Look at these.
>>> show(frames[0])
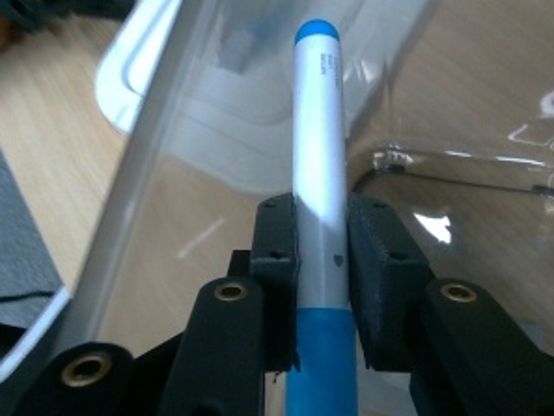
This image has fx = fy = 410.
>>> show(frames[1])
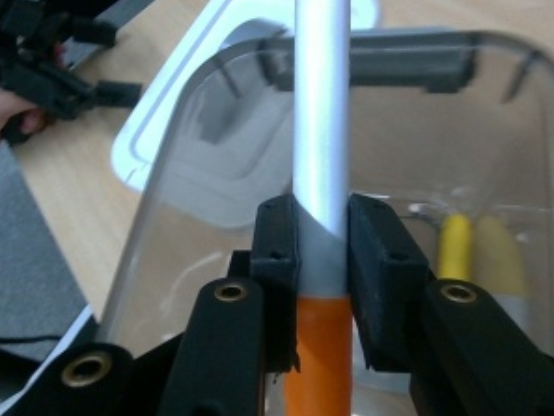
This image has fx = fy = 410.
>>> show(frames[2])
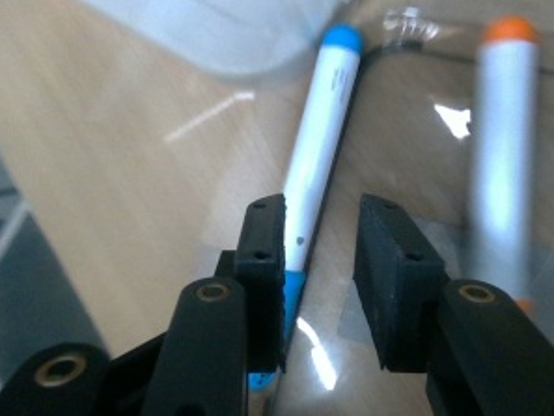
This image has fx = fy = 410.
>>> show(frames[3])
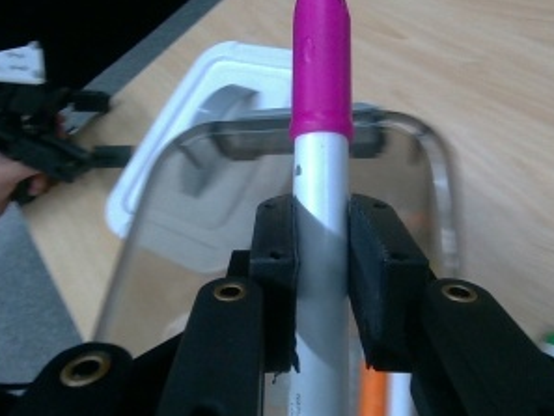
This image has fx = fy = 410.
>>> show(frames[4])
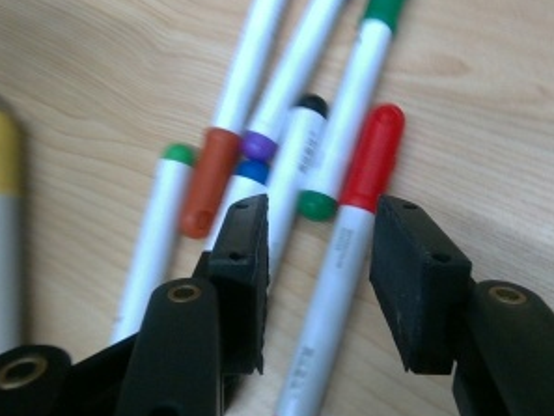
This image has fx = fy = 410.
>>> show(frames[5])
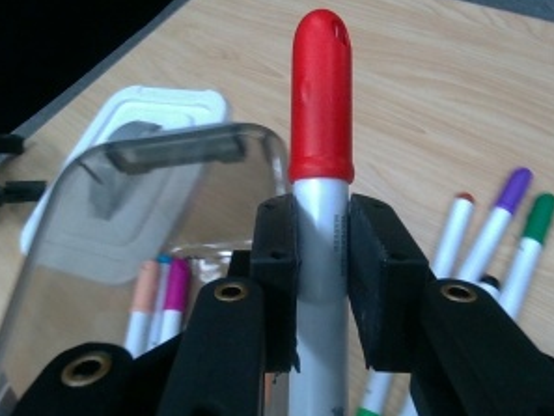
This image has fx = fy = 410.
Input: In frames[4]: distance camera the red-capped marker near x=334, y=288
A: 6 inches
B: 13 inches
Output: A: 6 inches
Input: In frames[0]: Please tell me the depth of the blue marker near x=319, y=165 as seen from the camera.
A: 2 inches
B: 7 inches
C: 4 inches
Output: C: 4 inches
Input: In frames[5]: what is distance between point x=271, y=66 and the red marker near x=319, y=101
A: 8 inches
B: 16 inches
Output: B: 16 inches
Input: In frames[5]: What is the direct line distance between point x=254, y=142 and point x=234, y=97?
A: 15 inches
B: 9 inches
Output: B: 9 inches
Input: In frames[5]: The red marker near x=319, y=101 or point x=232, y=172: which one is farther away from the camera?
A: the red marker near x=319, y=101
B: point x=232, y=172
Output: B: point x=232, y=172
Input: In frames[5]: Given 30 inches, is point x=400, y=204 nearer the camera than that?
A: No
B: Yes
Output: B: Yes
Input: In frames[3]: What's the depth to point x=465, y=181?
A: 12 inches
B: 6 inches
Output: A: 12 inches
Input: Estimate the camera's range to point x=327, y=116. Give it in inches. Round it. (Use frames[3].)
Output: 4 inches
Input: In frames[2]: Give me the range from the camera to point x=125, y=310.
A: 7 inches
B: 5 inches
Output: A: 7 inches
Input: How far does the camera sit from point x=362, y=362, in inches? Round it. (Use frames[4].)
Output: 6 inches
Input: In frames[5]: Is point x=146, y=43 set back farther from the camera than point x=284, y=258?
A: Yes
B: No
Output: A: Yes
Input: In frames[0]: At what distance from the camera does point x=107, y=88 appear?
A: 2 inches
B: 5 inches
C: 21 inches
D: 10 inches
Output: D: 10 inches
